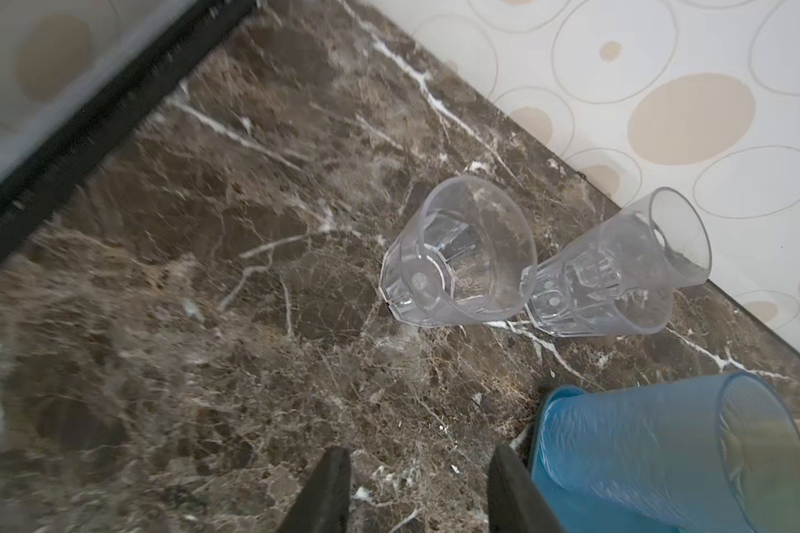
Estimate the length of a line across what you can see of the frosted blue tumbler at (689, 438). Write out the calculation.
Physical span ≈ 8.3 cm
Opposite edges: (666, 523), (707, 376)
Span in pixels = √((707 - 666)² + (523 - 376)²) = 153 px
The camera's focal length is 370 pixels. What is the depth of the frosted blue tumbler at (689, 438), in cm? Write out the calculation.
Depth = focal length × physical span / span in pixels = 370 × 8.3 / 153 = 20.1 cm
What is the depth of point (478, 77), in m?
0.409
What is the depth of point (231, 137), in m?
0.262
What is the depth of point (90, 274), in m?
0.206
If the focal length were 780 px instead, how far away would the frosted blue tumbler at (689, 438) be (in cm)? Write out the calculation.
Depth = focal length × physical span / span in pixels = 780 × 8.3 / 153 = 42.3 cm
